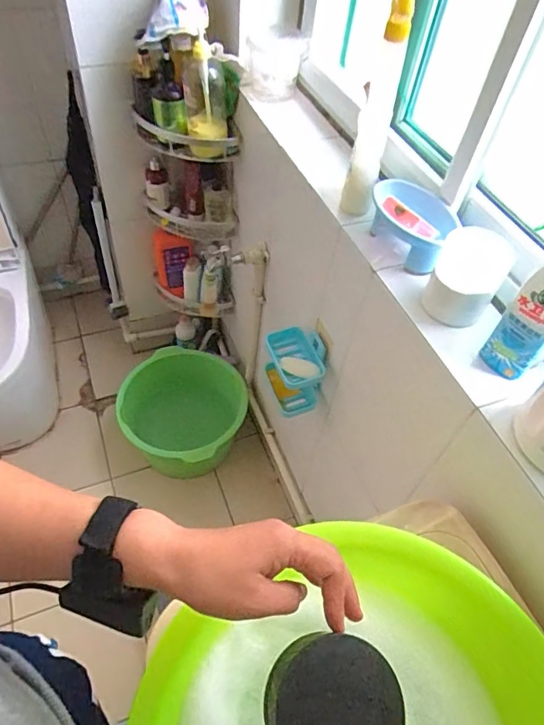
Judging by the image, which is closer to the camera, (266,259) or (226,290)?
(266,259)

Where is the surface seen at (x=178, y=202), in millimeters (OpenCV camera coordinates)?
(-249, -423, 1310)

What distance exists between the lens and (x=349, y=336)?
4.292 ft

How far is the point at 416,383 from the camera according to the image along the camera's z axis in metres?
1.307

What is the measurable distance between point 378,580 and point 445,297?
0.359 m

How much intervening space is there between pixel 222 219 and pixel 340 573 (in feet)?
3.392

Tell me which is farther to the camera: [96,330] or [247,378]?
[96,330]

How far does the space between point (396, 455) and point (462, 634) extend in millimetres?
919

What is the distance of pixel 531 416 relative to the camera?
1.728ft

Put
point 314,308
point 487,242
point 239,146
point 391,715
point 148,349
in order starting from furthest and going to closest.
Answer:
point 148,349 → point 314,308 → point 239,146 → point 487,242 → point 391,715

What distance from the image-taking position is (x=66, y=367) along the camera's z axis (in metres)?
1.821

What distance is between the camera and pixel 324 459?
4.699 ft

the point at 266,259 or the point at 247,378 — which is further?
the point at 247,378

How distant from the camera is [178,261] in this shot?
4.541 feet

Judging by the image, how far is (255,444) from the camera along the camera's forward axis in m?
1.543

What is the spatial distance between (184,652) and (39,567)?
154 mm

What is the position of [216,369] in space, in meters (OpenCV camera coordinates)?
(-0.166, 0.022, 1.483)

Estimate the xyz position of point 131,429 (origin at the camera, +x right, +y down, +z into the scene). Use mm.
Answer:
(-374, 178, 1318)

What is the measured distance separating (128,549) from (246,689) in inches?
9.02

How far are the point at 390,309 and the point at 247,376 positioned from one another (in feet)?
1.552

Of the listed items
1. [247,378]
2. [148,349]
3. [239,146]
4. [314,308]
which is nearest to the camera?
[239,146]

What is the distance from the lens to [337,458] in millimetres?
1416

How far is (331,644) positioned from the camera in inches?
13.33
